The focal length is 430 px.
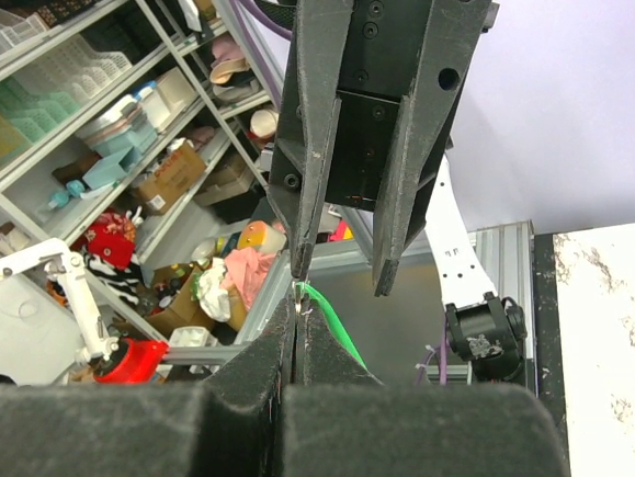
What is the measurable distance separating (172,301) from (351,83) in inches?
81.02

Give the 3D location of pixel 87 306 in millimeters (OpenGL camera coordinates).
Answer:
(-459, -136, -851)

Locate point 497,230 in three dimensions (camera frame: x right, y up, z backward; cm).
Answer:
(33.1, 1.4, -79.0)

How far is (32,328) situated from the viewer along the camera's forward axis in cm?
196.8

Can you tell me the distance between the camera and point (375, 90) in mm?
178

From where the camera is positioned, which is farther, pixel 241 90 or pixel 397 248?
pixel 241 90

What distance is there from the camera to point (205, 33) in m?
2.249

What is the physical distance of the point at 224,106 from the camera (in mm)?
2515

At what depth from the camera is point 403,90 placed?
0.177 meters

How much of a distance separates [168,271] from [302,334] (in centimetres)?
227.5

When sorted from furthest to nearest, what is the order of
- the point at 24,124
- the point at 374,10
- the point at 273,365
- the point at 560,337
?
the point at 24,124
the point at 560,337
the point at 374,10
the point at 273,365

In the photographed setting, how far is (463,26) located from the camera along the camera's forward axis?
6.12 inches

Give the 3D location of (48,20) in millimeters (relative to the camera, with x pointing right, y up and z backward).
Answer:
(-1186, 963, -1910)

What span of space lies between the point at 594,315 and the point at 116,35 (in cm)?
266.2

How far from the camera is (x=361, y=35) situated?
0.170 metres

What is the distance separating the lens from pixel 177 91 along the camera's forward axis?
8.043ft

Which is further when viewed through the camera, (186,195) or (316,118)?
(186,195)

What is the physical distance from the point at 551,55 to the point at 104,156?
208.2cm

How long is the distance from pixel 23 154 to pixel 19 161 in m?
0.056

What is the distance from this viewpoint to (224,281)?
6.920 feet

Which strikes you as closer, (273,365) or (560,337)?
(273,365)

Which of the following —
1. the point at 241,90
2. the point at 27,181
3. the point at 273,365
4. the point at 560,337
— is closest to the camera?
the point at 273,365

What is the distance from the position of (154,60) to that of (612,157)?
2.306m
